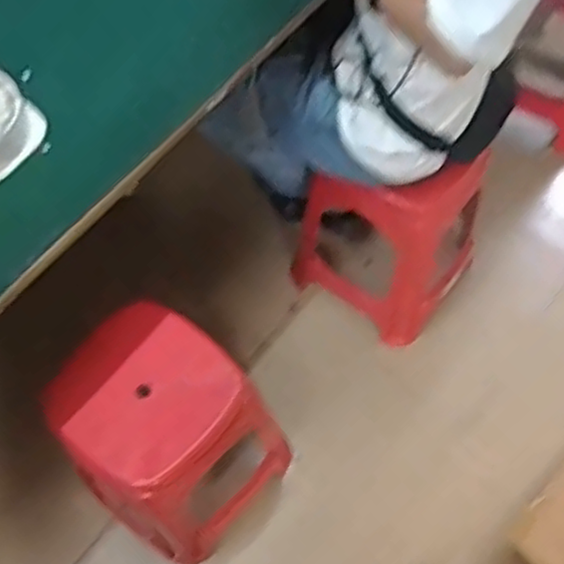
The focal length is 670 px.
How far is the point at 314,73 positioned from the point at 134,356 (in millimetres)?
546

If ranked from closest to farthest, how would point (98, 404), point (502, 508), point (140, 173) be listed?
1. point (140, 173)
2. point (98, 404)
3. point (502, 508)

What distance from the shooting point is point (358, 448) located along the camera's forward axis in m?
1.43

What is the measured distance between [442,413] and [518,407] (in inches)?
6.81

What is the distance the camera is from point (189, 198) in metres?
1.55

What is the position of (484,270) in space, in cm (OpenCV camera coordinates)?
(49.6, -2.2, 162.8)

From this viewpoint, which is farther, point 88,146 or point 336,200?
point 336,200

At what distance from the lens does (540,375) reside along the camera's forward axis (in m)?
1.50

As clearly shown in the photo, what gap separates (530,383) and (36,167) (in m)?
1.12

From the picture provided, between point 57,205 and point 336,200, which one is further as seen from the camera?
point 336,200

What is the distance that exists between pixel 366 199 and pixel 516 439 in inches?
24.60

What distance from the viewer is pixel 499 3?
0.85m

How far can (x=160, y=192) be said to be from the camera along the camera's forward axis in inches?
60.12

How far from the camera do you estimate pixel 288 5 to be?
1094mm

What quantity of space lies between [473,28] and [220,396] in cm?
61.9

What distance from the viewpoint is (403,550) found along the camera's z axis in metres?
1.31

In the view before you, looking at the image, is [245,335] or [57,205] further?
[245,335]

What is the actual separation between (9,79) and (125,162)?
0.552 feet

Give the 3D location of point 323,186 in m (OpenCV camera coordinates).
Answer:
(0.084, -0.175, 1.351)

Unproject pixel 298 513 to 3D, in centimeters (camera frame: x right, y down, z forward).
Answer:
(3.5, 49.0, 135.4)

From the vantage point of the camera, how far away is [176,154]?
1.49 m

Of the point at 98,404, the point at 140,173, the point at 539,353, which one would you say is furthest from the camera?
the point at 539,353

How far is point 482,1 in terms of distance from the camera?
852mm
